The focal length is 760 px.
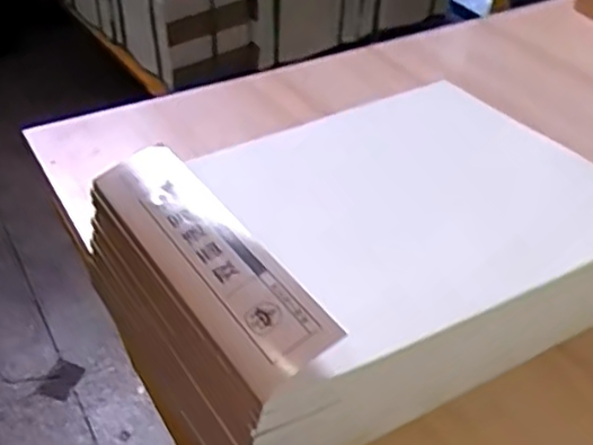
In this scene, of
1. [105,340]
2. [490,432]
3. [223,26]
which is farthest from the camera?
[223,26]

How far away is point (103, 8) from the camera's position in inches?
89.72

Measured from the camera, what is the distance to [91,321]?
1792 mm

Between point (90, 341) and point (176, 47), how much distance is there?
2.864 ft

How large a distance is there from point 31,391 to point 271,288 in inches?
50.45

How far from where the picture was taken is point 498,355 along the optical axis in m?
0.594

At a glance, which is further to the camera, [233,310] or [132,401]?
[132,401]

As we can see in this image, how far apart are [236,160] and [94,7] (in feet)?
5.841

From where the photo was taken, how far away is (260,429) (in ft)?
1.495

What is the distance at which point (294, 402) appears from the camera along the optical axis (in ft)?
1.489

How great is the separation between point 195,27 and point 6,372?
1.059 m

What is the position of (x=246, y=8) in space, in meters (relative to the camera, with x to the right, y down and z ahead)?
(-0.142, -0.591, 2.132)

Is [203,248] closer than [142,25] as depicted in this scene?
Yes

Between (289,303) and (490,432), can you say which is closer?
(289,303)

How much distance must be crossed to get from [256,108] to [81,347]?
98.6 cm

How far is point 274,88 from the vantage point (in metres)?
1.024

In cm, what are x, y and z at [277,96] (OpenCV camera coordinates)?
(-2.6, -16.8, 103.1)

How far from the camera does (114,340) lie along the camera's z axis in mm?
1722

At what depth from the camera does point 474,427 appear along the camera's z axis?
0.603 m

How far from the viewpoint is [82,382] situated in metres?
1.622

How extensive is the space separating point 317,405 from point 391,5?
6.884ft

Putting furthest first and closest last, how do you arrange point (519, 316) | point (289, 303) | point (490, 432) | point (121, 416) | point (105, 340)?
point (105, 340) → point (121, 416) → point (490, 432) → point (519, 316) → point (289, 303)

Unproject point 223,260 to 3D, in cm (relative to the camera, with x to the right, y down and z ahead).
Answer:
(-4.9, 2.6, 50.5)
